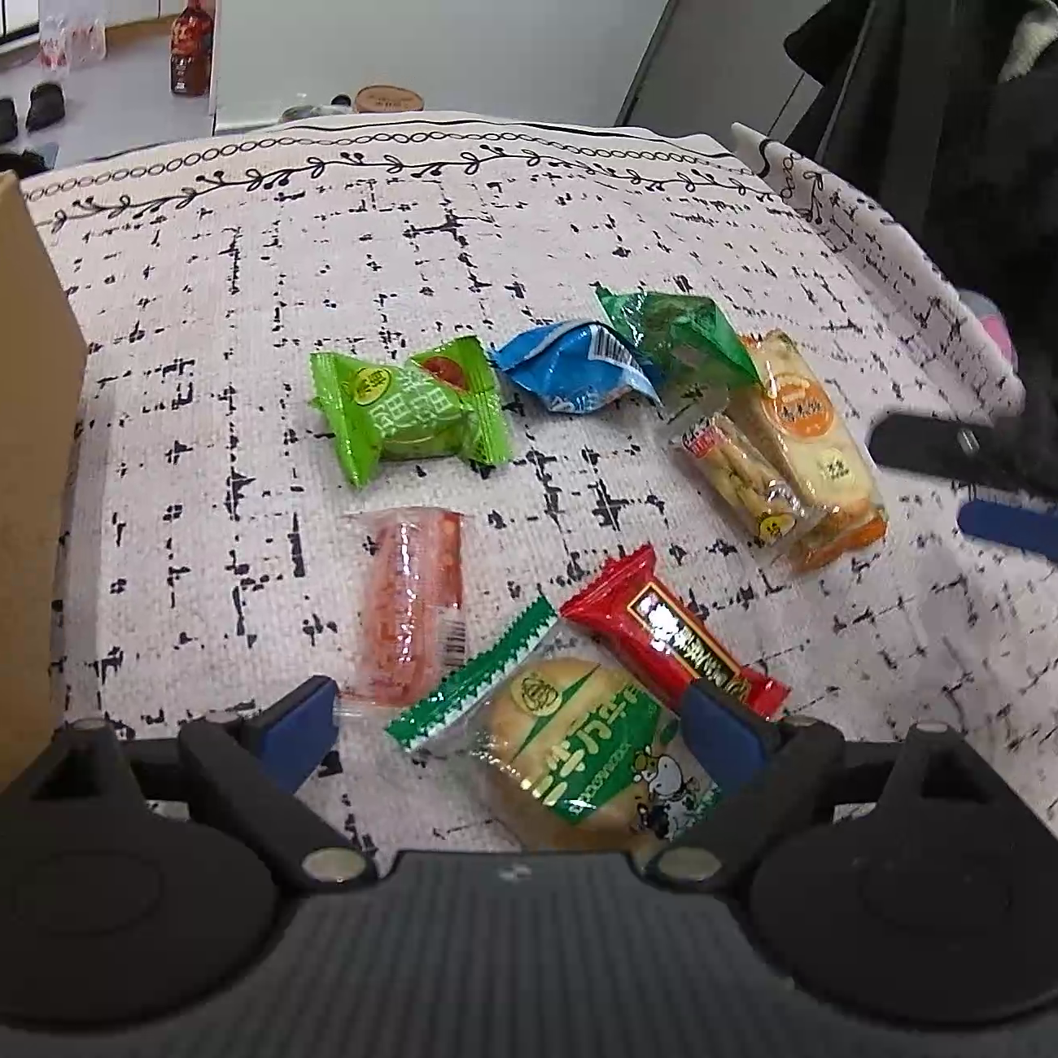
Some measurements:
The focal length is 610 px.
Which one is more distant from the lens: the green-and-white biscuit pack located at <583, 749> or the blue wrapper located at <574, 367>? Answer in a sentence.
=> Comparing the blue wrapper located at <574, 367> and the green-and-white biscuit pack located at <583, 749>, the more distant object is the blue wrapper.
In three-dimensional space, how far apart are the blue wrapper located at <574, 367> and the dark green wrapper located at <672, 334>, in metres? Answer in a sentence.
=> The distance of the blue wrapper located at <574, 367> from the dark green wrapper located at <672, 334> is about 0.036m.
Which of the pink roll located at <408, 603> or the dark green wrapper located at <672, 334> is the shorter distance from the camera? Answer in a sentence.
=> Comparing the pink roll located at <408, 603> and the dark green wrapper located at <672, 334>, the smaller distance from the camera belongs to the pink roll.
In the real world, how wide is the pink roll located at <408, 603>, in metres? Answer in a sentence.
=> The pink roll located at <408, 603> measures 0.027m across.
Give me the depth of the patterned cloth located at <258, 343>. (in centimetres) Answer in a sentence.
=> From where the picture was taken, the patterned cloth located at <258, 343> is about 19.8cm away.
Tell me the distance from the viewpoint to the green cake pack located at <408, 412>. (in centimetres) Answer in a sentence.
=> The green cake pack located at <408, 412> is at a depth of 16.9cm.
